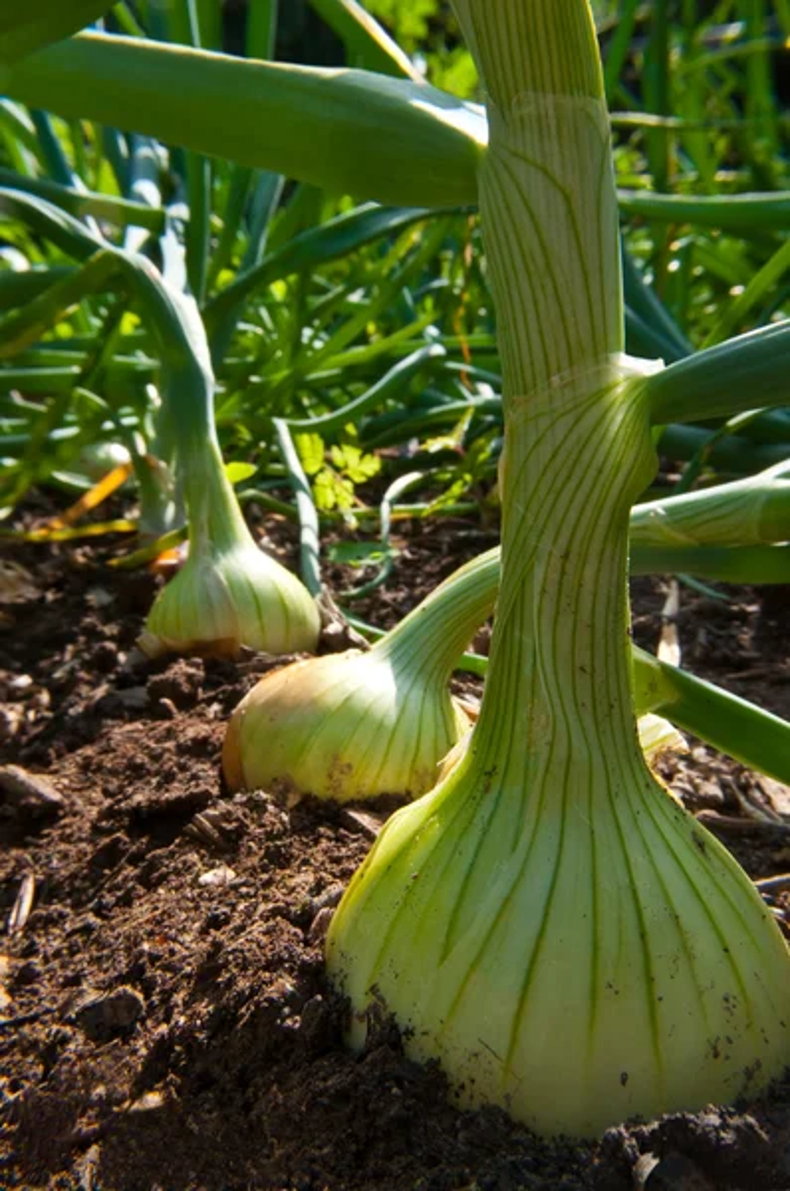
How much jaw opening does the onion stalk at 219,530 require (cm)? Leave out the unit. 2.1
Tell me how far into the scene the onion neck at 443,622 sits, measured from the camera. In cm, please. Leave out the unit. 64.3
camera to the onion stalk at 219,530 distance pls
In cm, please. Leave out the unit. 79.7
